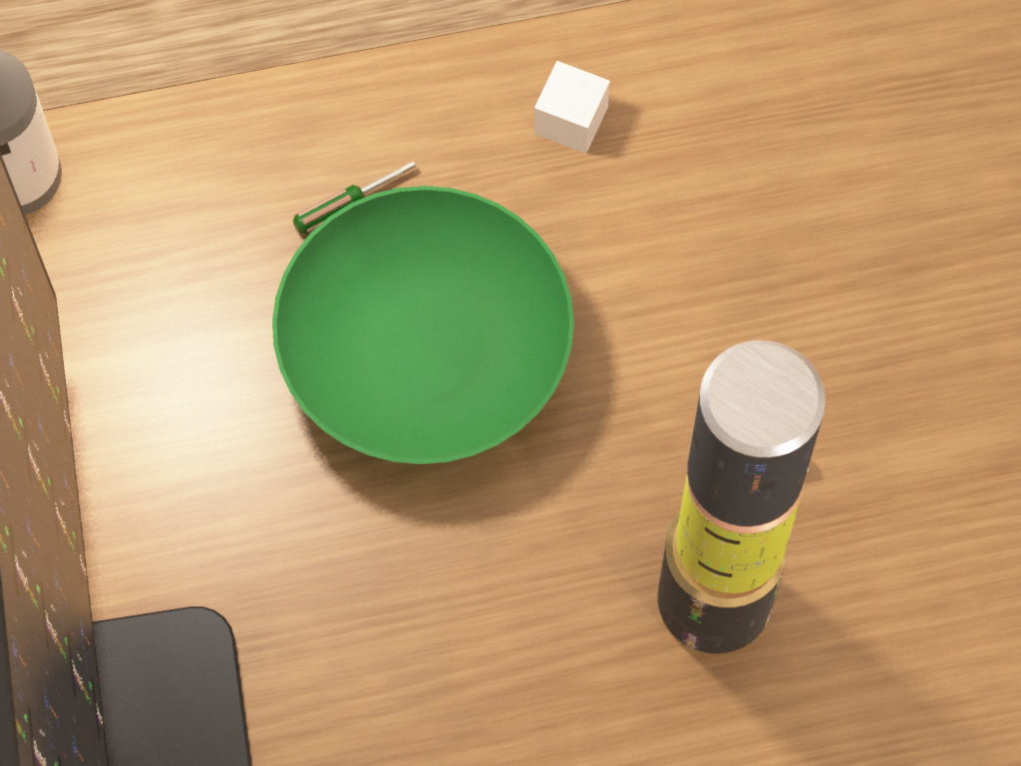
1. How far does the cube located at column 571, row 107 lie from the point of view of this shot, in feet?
6.1 ft
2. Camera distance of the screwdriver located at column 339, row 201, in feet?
6.1 ft
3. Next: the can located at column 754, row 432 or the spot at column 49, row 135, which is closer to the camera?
The can located at column 754, row 432
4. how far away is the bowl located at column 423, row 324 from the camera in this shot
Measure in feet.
6.0 ft
